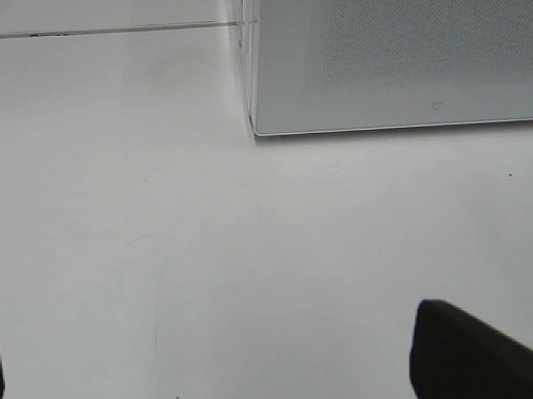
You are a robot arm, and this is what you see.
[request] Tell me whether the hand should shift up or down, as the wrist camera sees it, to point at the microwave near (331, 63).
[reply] In my own camera frame, to point at the microwave I have to go up.
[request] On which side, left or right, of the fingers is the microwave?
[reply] Measured against the claw, the microwave lies right.
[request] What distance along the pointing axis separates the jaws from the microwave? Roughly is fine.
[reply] Along where the gripper points, the separation between its tips and the microwave is 15 inches.
